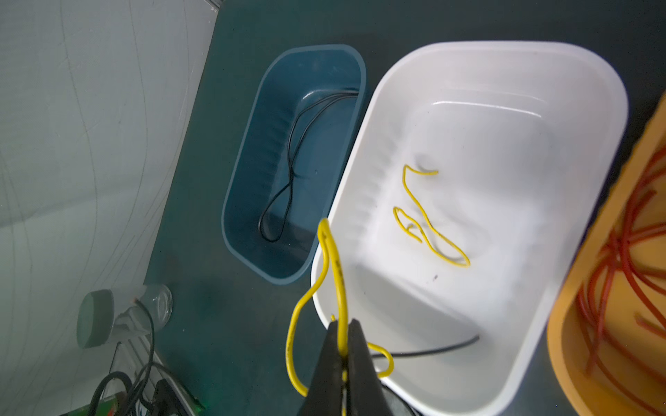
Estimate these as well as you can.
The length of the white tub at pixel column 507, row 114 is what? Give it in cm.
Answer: 24.3 cm
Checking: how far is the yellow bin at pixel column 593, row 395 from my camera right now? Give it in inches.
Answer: 5.3 in
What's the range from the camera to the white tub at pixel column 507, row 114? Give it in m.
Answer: 0.206 m
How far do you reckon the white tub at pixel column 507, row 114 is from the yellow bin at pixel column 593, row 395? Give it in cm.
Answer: 19.0 cm
